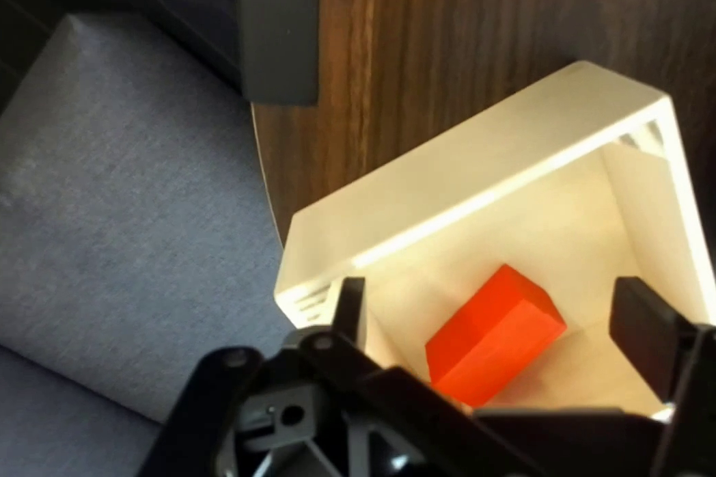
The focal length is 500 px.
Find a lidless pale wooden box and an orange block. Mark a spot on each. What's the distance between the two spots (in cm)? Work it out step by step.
Lidless pale wooden box: pixel (546, 189), depth ≈ 21.6 cm
Orange block: pixel (503, 328), depth ≈ 21.0 cm
Difference across the image ≈ 6.2 cm
Depth difference = 21.6 − 21.0 = 0.6 cm
Distance = √(difference across the image² + depth difference²) = √(6.2² + 0.6²) = 6.2 cm
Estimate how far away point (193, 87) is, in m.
0.830
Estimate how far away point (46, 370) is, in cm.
97.8
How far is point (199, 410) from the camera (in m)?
0.094
